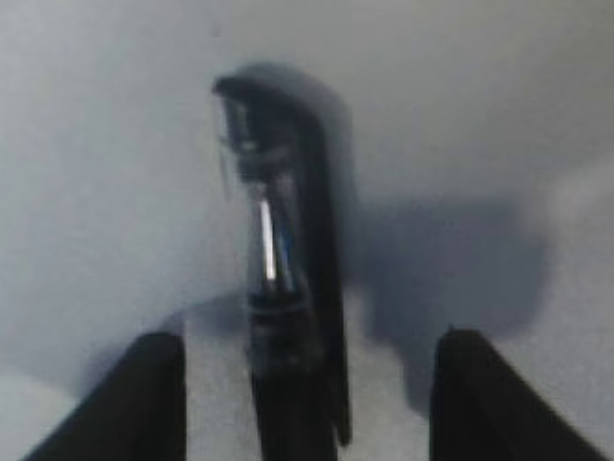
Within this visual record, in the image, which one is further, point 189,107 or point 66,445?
point 189,107

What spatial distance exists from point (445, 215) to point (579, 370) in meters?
0.029

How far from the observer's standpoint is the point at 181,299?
12.0 cm

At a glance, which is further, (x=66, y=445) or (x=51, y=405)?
(x=51, y=405)

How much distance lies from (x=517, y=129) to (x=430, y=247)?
0.062 feet

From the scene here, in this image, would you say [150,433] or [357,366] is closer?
[150,433]

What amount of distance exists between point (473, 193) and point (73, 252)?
0.169 ft

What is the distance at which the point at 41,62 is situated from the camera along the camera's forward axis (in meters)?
0.109

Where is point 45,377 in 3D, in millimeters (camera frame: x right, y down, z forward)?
(-34, 19, 122)

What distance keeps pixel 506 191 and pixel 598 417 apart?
3.6cm

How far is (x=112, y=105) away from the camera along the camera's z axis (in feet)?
0.365

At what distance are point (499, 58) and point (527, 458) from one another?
0.049 meters

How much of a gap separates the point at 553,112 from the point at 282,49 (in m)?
0.035

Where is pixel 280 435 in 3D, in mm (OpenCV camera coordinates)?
(-3, 26, 121)

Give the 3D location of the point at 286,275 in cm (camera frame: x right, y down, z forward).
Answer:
(-0.3, 0.6, 11.5)

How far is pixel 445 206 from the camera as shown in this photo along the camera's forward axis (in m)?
0.119

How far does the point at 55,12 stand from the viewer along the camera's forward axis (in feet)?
0.352

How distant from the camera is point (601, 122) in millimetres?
117

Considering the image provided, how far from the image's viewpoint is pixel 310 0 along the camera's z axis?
0.358 ft

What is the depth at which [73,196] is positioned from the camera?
11.5cm

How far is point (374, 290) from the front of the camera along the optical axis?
4.78 inches
